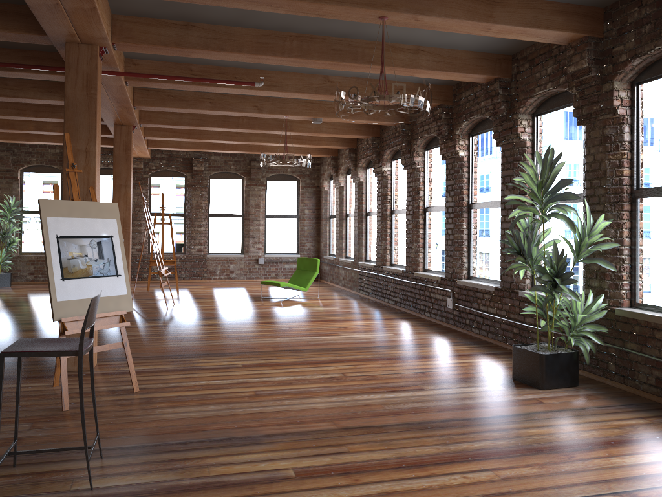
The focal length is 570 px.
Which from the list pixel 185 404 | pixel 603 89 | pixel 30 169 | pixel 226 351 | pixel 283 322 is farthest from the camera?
pixel 30 169

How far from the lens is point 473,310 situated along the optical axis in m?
7.40

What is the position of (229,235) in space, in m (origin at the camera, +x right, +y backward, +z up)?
(-2.67, -15.03, -0.35)

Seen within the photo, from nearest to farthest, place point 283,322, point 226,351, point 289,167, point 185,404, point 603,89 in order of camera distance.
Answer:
point 185,404 → point 603,89 → point 226,351 → point 283,322 → point 289,167

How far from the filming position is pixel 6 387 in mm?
4786

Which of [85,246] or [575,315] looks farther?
[575,315]

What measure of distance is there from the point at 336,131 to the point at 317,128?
36 cm

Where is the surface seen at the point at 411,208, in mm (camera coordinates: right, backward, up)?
(1330, -9466, 220)

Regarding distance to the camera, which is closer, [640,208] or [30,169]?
[640,208]

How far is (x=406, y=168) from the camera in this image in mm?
9703

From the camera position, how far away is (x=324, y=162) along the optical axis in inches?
587

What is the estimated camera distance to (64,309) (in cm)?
437

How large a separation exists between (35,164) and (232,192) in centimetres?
471

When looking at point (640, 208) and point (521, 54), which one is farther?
point (521, 54)

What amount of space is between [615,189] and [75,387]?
16.4 ft

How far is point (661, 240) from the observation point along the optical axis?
189 inches

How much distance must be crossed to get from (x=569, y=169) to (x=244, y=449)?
4.36 m

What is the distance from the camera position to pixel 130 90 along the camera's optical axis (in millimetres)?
7767

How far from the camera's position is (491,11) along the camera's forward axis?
4896mm

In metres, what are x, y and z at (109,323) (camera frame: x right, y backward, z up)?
(-1.80, -4.65, -0.83)

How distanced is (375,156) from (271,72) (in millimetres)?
3895

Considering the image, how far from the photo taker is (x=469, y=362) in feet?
19.3

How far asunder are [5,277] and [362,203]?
8136 millimetres
